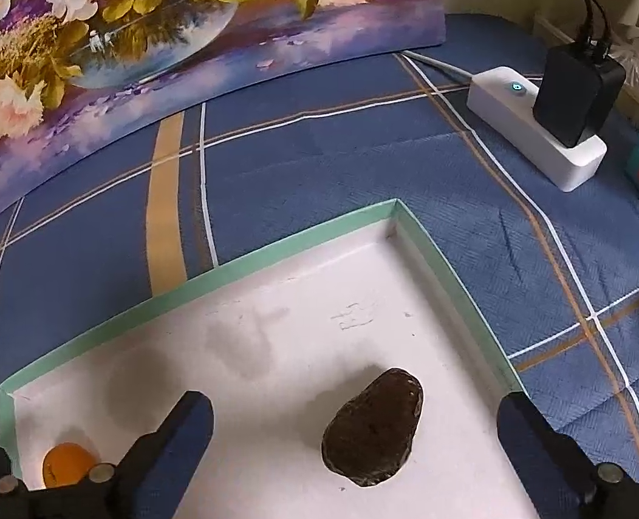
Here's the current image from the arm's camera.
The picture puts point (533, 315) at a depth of 17.5 cm.
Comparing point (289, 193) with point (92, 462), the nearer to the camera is point (92, 462).
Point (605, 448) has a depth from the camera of 13.0 cm.
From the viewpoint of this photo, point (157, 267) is 22.1 cm away.
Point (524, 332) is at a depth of 17.1 cm.
